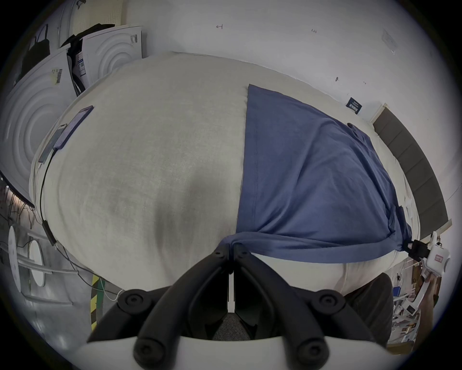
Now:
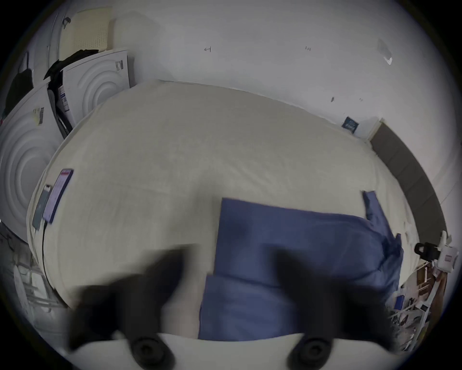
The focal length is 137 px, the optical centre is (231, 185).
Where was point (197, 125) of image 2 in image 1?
[214, 74]
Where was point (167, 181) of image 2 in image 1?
[192, 96]
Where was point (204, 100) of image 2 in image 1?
[218, 63]
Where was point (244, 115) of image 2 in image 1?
[254, 74]
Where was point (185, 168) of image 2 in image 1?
[207, 91]
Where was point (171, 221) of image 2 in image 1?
[194, 114]
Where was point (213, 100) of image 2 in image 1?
[226, 63]
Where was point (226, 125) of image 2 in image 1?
[238, 76]
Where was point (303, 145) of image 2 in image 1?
[305, 99]
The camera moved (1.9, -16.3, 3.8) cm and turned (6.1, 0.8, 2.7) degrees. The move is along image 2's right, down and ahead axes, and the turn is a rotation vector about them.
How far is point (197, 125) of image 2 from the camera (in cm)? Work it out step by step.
Match in image 1: (214, 74)
Lens distortion: too large to triangulate
Estimated depth ≈ 36.5 cm
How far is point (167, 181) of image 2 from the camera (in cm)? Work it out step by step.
Match in image 1: (192, 96)
Lens distortion: too large to triangulate
Estimated depth ≈ 24.3 cm
